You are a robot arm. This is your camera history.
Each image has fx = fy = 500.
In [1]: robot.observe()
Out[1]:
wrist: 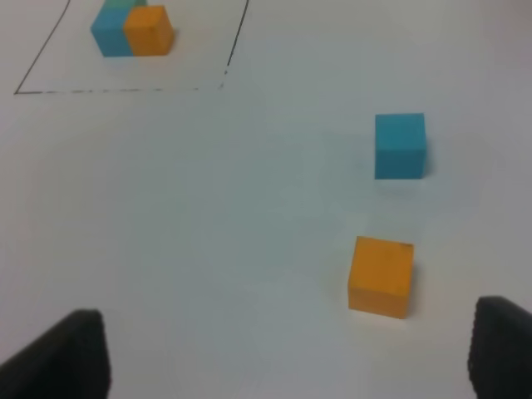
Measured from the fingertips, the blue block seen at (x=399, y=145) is 12.5 inches away.
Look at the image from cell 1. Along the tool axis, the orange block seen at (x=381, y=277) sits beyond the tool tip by 7.9 inches.
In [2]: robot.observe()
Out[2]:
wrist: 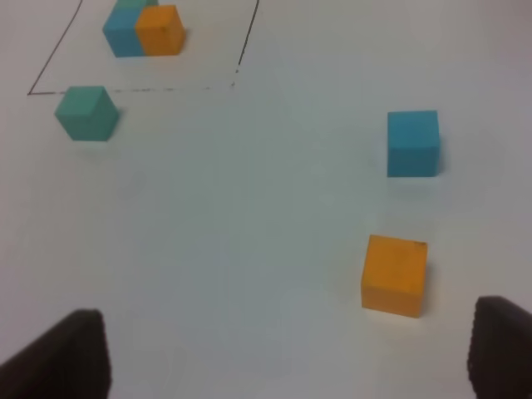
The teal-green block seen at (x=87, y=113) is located 17.4 inches from the end effector's fingertips.
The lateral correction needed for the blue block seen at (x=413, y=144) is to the right.
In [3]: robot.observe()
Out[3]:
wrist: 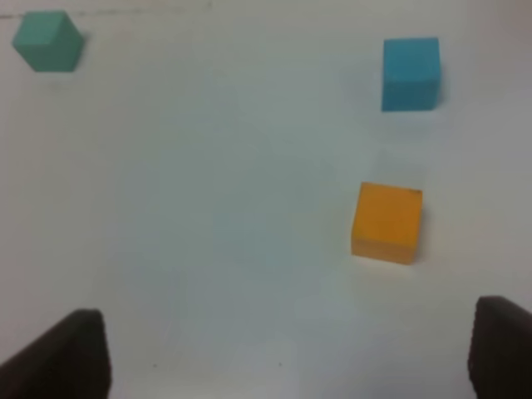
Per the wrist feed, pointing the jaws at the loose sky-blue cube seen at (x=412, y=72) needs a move up.
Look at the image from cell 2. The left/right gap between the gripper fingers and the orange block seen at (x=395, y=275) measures 3.4 inches to the right.
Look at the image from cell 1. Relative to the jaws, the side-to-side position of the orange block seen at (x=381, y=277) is 3.0 inches to the right.
